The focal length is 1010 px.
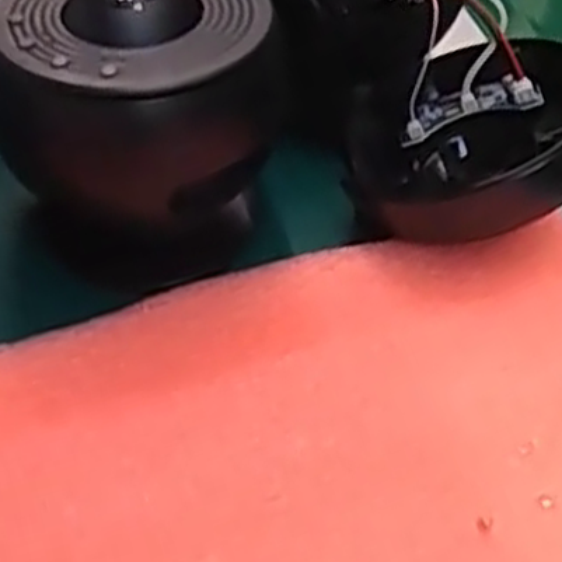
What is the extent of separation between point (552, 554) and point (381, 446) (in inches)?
2.48

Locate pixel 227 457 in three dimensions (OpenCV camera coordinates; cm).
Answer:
(-1.7, 5.8, 34.5)

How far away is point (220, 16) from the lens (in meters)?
0.362

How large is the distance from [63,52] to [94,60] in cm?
1.3

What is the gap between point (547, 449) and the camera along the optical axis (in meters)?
0.346

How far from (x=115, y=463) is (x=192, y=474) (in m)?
0.026

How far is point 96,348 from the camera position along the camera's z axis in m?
0.380

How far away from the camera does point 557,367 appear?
36.7 centimetres

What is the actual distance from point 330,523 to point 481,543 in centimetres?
4.7

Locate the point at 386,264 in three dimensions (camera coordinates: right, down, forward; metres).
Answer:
(0.042, -0.007, 0.403)

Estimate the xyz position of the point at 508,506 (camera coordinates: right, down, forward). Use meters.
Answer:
(0.073, 0.071, 0.331)

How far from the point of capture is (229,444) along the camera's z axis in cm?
34.8

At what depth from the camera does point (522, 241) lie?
405mm

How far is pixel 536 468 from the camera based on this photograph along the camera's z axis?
34.1 cm

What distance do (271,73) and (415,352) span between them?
0.377ft

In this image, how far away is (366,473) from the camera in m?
0.340

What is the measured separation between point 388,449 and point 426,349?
4.6cm

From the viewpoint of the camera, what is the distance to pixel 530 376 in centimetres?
36.5
